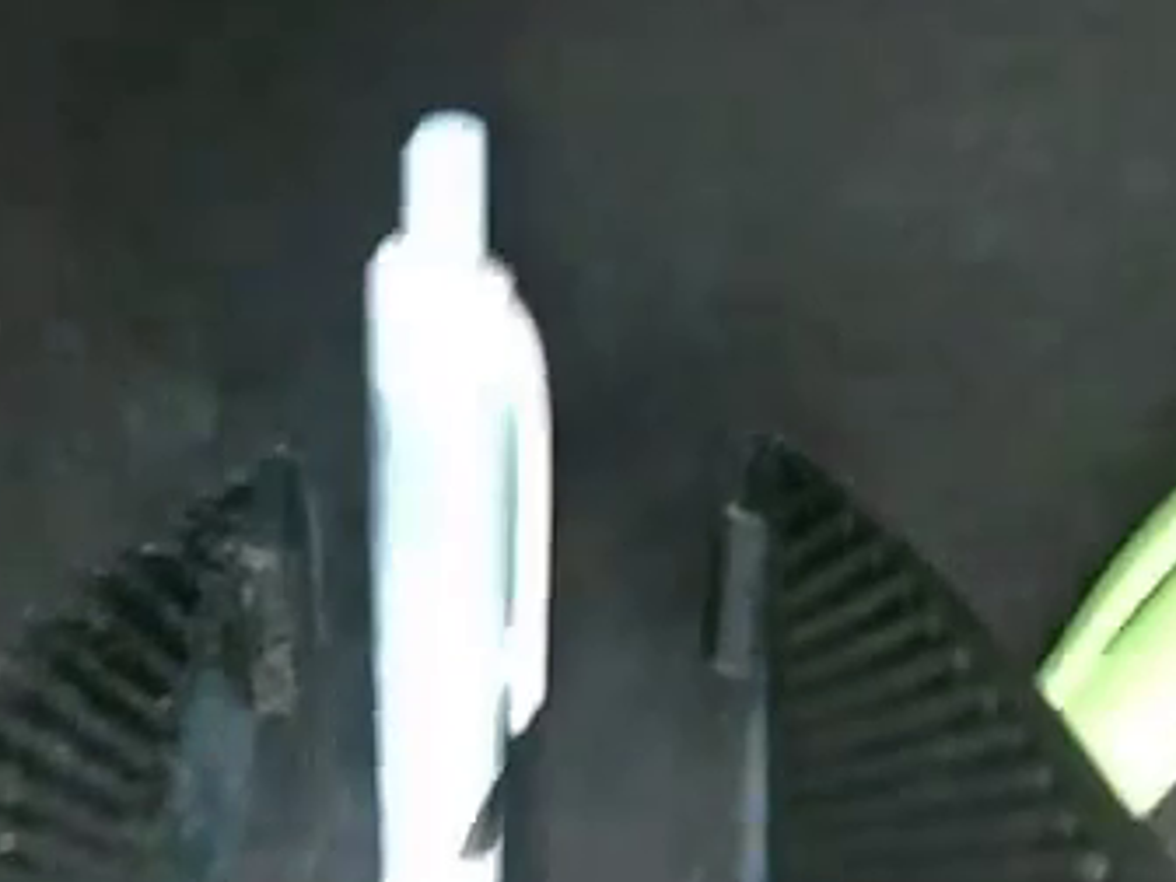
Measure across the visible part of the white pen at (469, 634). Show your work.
Actual size ≈ 1.7 cm
Edge pixels: (371, 637), (546, 633)
Size in pixels = √((546 − 371)² + (637 − 633)²) = 175 px
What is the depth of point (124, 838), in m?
0.094
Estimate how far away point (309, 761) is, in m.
0.161
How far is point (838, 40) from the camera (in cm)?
12.5
